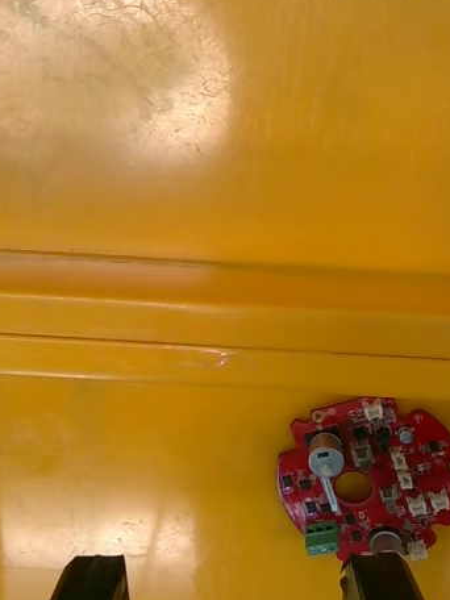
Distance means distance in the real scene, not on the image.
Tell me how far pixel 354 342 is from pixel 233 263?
0.078 m

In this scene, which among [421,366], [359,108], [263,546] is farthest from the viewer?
[263,546]

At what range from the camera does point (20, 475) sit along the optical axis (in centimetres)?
26.5

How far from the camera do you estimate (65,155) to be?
0.231 metres

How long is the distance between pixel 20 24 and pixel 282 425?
21.2 centimetres

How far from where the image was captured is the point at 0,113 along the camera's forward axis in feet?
0.749

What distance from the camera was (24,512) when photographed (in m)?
0.270

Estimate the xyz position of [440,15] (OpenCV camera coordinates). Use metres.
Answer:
(0.088, -0.116, 0.212)

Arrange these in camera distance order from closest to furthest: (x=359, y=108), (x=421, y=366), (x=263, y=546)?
(x=421, y=366)
(x=359, y=108)
(x=263, y=546)

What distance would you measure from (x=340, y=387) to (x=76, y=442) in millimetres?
146

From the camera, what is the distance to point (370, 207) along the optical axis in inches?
9.01

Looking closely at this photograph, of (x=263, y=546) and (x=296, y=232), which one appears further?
(x=263, y=546)

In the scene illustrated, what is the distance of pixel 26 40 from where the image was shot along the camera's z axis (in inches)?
8.72

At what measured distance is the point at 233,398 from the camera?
0.827 ft

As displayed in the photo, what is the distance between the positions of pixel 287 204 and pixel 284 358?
0.265 feet

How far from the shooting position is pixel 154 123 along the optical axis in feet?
0.742

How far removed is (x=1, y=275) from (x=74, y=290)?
0.036 meters

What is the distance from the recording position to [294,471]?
25.4cm

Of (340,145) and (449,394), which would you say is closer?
(449,394)

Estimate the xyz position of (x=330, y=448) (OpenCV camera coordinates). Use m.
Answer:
(0.048, 0.067, 0.230)

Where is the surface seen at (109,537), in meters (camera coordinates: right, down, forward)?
(-0.062, 0.127, 0.271)

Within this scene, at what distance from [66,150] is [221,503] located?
0.612 feet

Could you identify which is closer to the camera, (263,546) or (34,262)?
(34,262)
